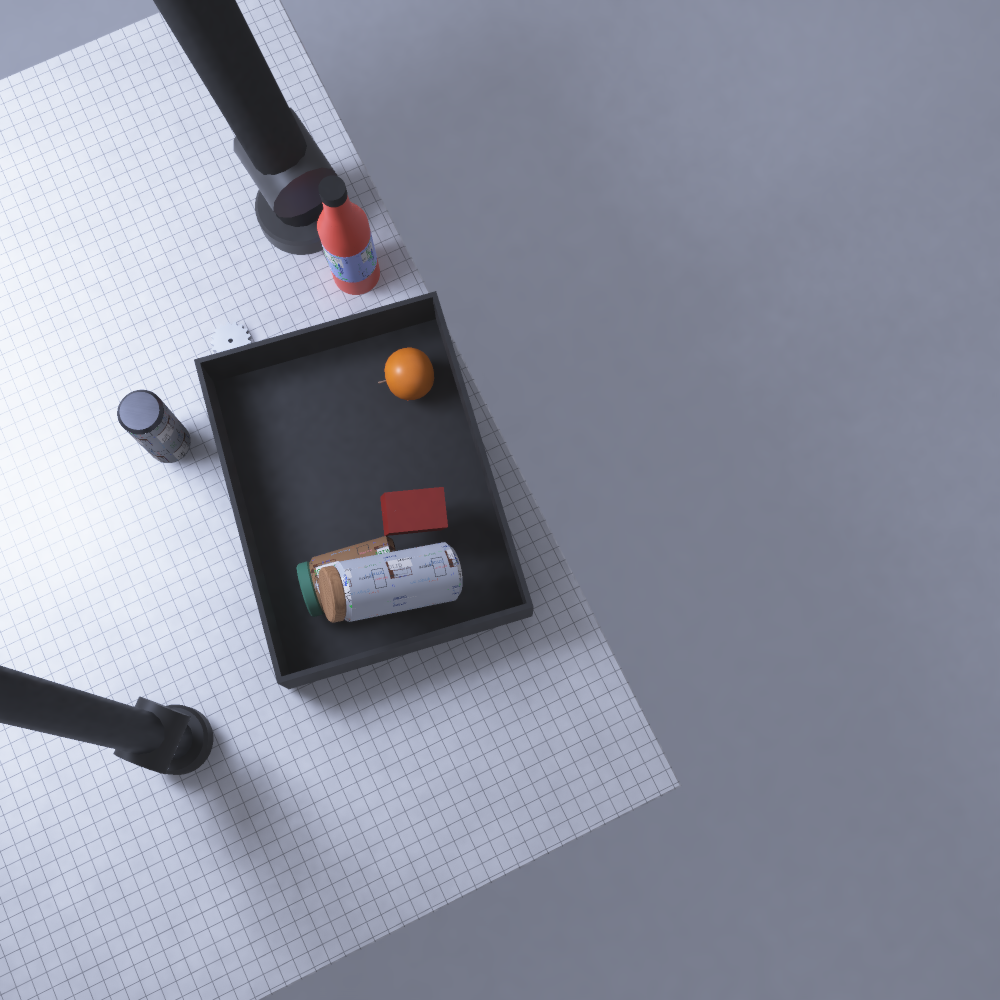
does the can seen at (153, 426) sit further than 0.7 m away from the lens
True or false?
=> true
the depth at pixel (839, 822) in metres? Just the number.
=> 2.21
How far away from the viewer does the bottle seen at (346, 239) sit in metres? Just the number.
=> 1.47
What distance separates the gear seen at (228, 336) from the camera in metres? Just the number.
=> 1.60
What's the range from the camera to the block seen at (414, 511) in metres? Just the number.
=> 1.45
